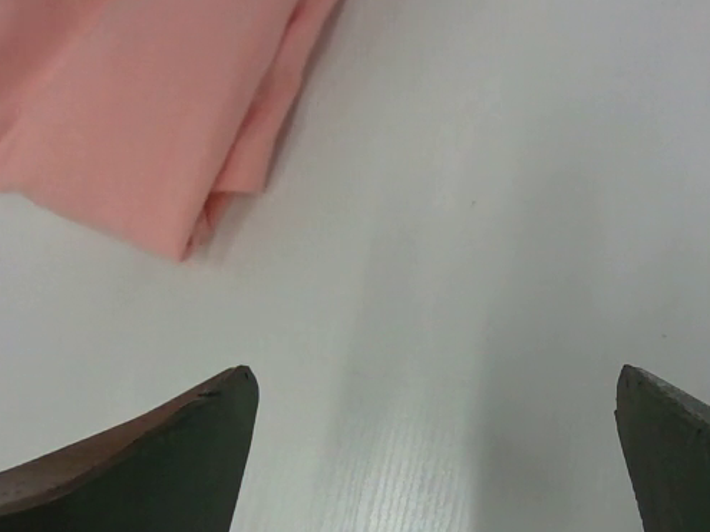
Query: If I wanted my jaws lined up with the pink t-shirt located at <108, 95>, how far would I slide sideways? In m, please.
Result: 0.148 meters to the left.
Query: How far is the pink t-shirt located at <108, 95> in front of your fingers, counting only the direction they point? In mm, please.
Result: 168 millimeters.
